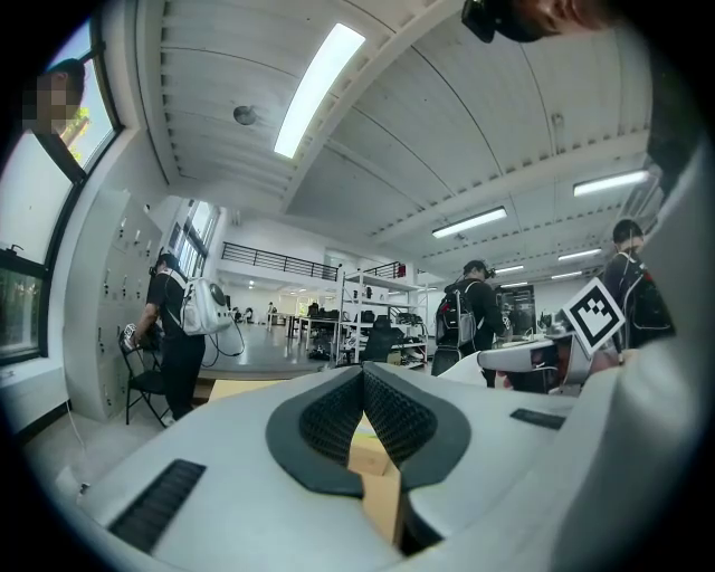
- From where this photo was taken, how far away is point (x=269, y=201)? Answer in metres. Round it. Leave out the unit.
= 2.22
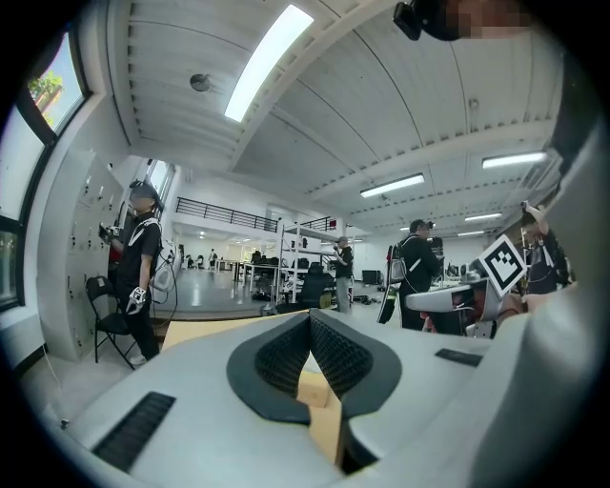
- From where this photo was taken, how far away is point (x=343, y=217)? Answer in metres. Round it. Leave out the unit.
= 4.25
